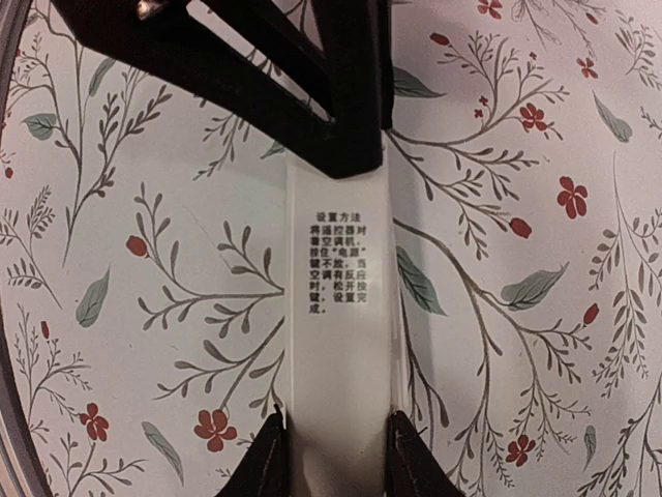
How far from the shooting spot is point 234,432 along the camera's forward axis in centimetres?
11.9

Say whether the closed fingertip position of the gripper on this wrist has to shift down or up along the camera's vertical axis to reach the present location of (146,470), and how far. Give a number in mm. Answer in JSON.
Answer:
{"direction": "down", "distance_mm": 46}

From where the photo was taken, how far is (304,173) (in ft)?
0.32

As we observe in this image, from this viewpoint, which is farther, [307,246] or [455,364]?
[455,364]

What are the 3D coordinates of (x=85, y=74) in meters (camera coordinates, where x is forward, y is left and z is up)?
(0.131, 0.123, 0.086)

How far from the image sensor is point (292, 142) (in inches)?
3.32

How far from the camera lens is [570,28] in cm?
12.3

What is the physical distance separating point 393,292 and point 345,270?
32 mm

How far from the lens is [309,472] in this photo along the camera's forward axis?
0.08 meters

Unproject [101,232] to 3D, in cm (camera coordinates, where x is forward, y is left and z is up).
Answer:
(12.5, 9.6, 0.6)

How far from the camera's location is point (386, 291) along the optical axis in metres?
0.09

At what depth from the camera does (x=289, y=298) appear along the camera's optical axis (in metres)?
0.09

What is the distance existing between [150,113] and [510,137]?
0.15m

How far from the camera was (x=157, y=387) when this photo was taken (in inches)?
4.76

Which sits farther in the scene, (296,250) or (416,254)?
(416,254)

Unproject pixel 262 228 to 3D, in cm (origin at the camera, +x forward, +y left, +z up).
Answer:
(12.3, 2.5, 0.6)

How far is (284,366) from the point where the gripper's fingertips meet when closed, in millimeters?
33

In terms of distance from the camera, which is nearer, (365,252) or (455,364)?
(365,252)

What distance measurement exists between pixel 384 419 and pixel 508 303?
2.53 inches

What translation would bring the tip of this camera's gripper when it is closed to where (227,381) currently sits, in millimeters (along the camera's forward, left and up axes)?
(27, 40, 3)

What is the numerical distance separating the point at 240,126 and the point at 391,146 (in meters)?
0.06

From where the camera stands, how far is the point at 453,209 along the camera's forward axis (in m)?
0.12

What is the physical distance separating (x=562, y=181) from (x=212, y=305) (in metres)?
0.14

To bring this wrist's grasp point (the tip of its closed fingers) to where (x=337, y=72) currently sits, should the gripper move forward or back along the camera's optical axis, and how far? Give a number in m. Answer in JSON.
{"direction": "back", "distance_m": 0.028}

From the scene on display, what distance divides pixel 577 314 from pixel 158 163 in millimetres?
177
